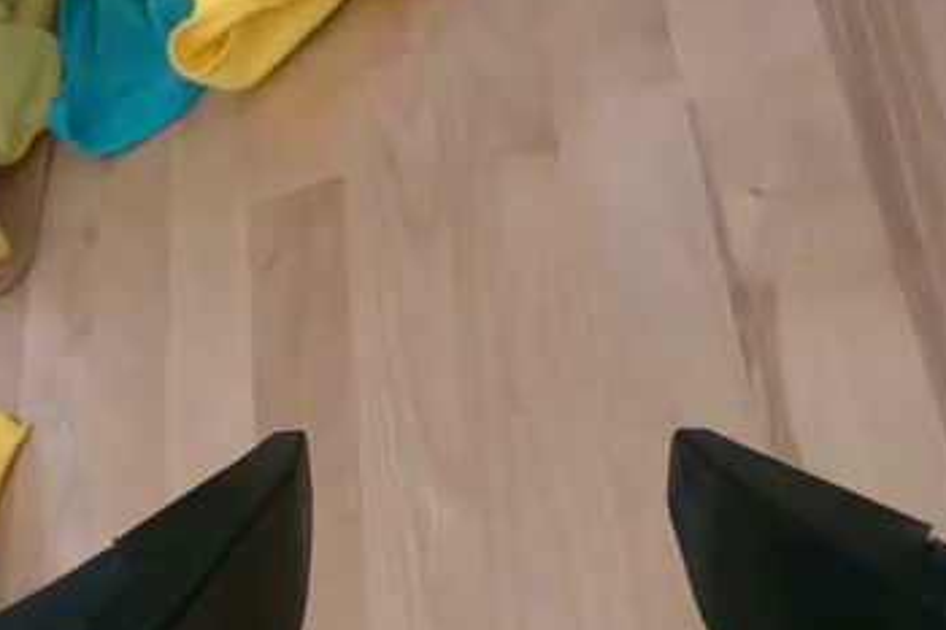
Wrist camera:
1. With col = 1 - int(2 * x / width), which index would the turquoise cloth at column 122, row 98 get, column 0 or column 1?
Column 1.
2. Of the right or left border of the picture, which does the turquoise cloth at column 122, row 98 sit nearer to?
Left.
